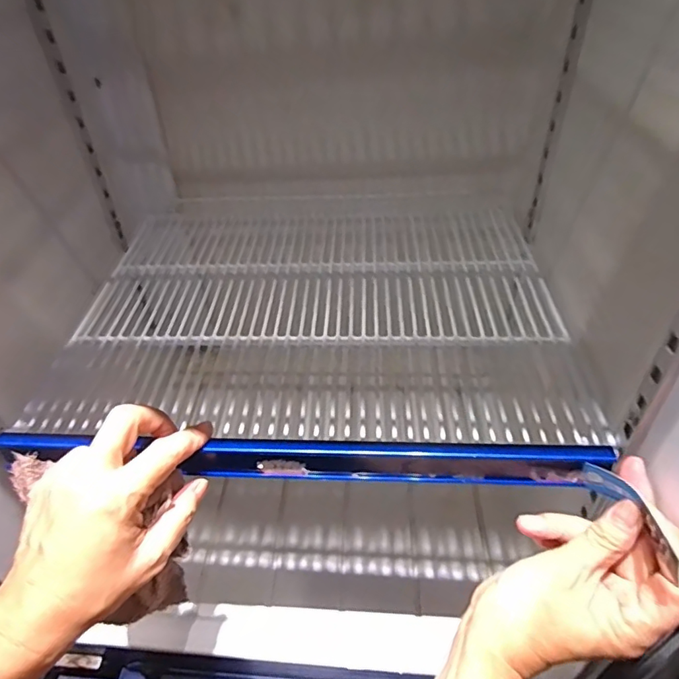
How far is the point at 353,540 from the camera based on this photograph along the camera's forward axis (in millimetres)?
537

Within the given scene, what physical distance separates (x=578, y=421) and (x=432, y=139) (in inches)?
14.15

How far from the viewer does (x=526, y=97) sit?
0.553 metres

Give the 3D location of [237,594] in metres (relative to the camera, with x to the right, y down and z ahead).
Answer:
(-0.103, 0.254, 0.496)

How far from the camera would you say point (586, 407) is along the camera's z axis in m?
0.373

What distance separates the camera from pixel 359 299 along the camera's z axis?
48.0 centimetres

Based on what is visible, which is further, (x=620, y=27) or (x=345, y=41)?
(x=345, y=41)

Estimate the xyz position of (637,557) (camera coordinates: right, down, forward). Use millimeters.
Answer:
(168, 125, 301)

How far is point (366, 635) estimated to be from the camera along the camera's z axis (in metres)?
0.467

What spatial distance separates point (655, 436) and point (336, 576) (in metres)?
0.326

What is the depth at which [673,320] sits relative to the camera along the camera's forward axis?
0.291 meters

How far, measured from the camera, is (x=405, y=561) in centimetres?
52.2

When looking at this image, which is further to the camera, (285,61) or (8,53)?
(285,61)

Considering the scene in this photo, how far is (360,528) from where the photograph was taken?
21.47 inches

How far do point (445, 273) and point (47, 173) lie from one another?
14.69 inches

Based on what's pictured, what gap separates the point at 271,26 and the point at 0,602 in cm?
53.6

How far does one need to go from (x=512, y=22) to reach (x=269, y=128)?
261 millimetres

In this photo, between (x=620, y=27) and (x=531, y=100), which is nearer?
(x=620, y=27)

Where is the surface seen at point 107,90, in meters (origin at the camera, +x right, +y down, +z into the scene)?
(-0.246, -0.262, 0.537)

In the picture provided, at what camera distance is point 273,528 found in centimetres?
55.0

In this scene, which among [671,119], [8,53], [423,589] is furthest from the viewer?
[423,589]

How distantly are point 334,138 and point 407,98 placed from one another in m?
0.087

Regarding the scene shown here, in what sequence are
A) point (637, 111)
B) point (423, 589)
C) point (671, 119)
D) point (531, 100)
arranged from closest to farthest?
point (671, 119), point (637, 111), point (423, 589), point (531, 100)
